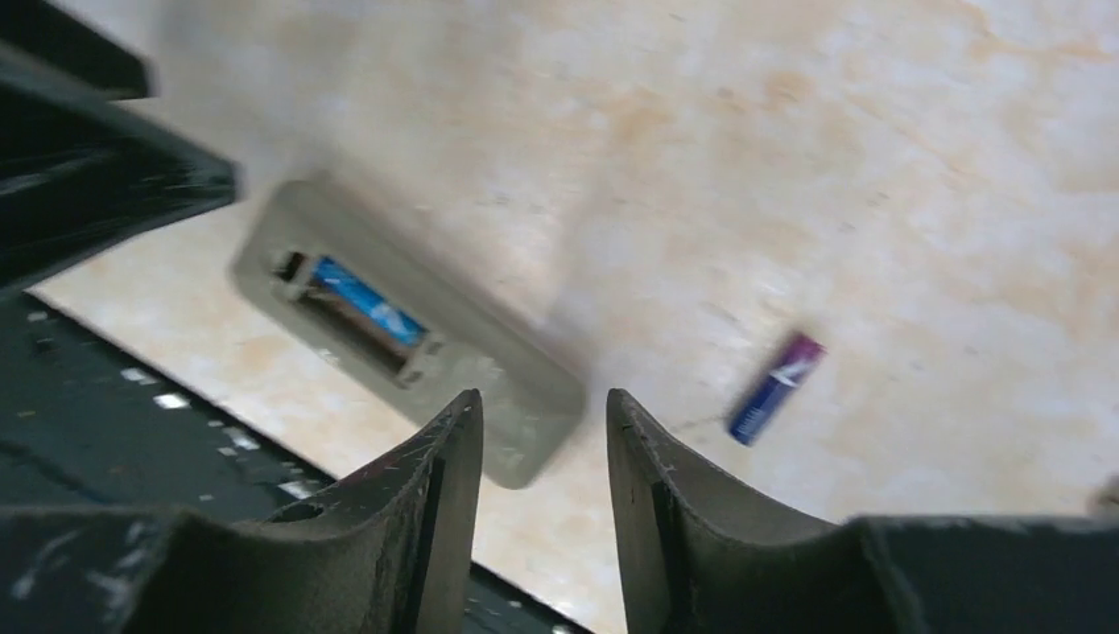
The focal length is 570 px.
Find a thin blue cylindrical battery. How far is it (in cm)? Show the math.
Position in the image: (802, 355)
Edge pixels: (738, 439), (813, 340)
Apparent size = √((813 - 738)² + (439 - 340)²) = 124 px
Actual size ≈ 4.3 cm
Depth = focal length · actual size / apparent size = 570 · 4.3 / 124 = 19.8 cm
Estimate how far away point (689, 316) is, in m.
0.202
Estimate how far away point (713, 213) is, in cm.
19.4
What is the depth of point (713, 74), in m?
0.186
